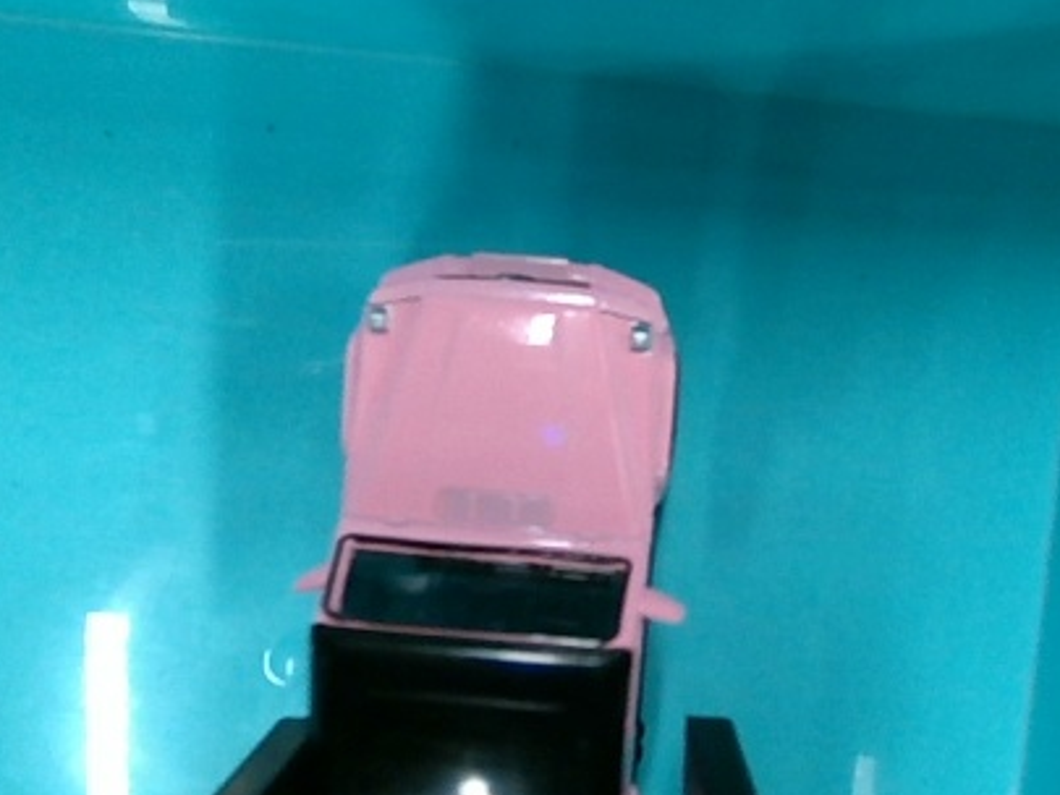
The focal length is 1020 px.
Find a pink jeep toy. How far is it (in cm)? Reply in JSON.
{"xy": [511, 380], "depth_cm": 13.2}
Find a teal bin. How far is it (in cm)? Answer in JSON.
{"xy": [977, 87], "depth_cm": 18.0}
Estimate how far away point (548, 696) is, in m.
0.131
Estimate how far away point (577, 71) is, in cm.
18.8
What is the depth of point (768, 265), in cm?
19.8
